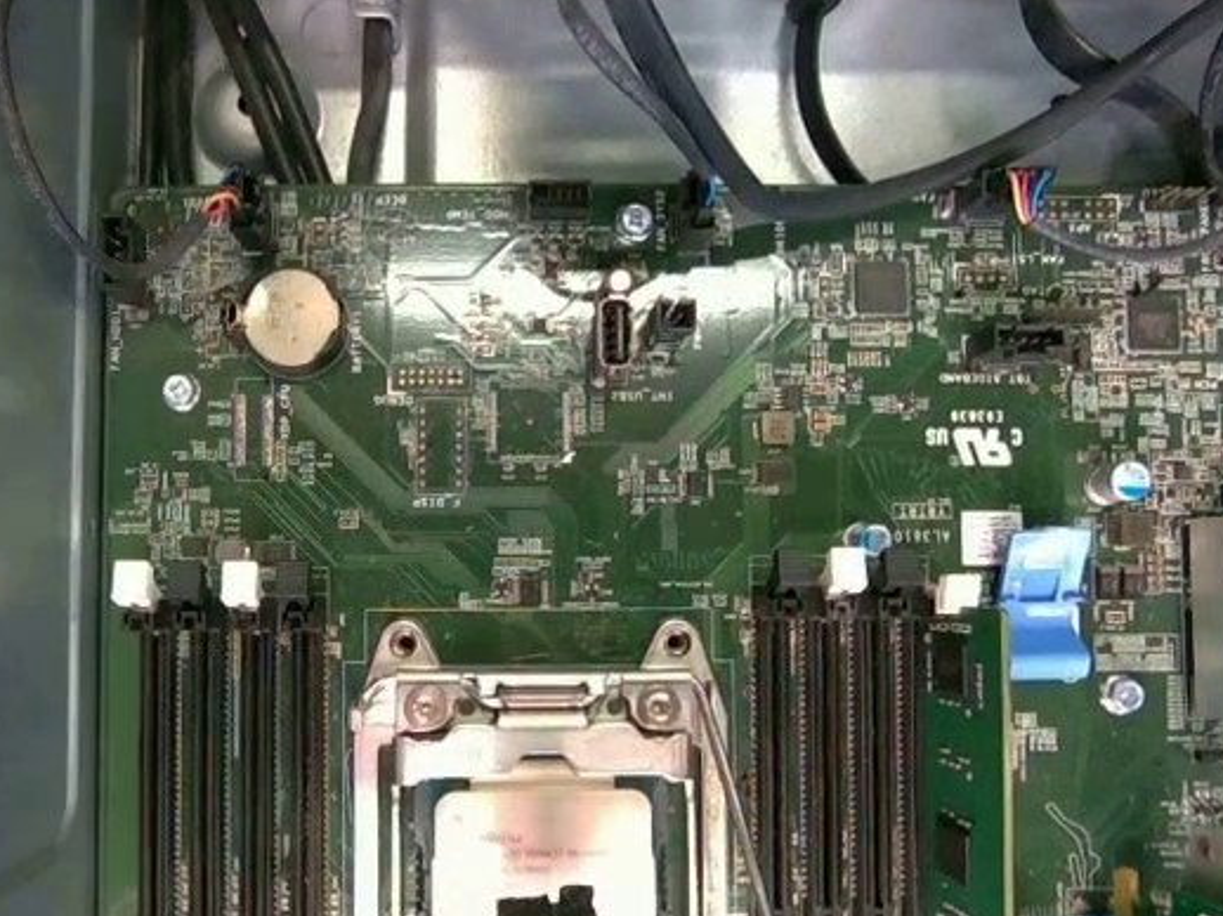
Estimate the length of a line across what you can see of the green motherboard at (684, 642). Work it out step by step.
Real span ≈ 22.3 cm
Edges: (104, 636), (1185, 649)
Apparent span = √((1185 - 104)² + (649 - 636)²) = 1081 px
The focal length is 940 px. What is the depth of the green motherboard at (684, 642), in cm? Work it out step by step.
Depth = focal length × real span / apparent span = 940 × 22.3 / 1081 = 19.4 cm
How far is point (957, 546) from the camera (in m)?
0.194
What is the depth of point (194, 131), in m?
0.213
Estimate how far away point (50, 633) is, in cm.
17.6
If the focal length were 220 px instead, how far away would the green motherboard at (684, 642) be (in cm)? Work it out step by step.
Depth = focal length × real span / apparent span = 220 × 22.3 / 1081 = 4.5 cm
